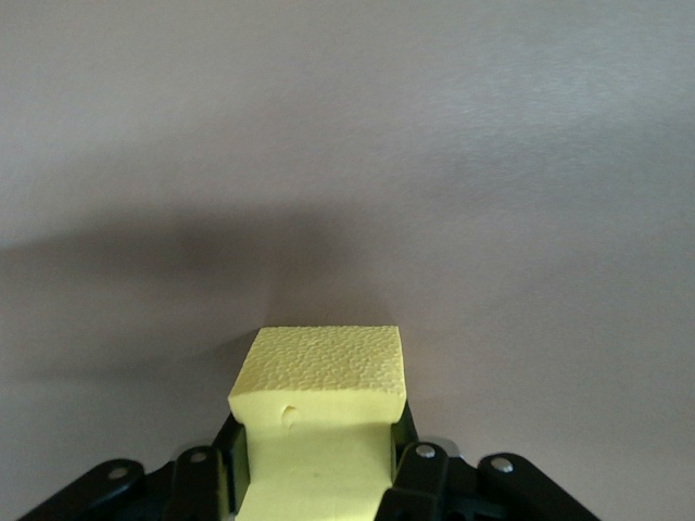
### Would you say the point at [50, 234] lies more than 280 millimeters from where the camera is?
no

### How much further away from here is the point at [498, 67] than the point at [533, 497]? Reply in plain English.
Roughly 69 millimeters.

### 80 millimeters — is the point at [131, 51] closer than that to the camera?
no

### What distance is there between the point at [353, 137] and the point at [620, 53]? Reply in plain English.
It comes to 108 millimeters.

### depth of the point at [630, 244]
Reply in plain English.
Roughly 176 millimeters from the viewpoint.

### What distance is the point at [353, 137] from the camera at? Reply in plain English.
The camera is 170 millimeters from the point at [353, 137].

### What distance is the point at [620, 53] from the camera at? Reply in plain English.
Approximately 161 millimeters.

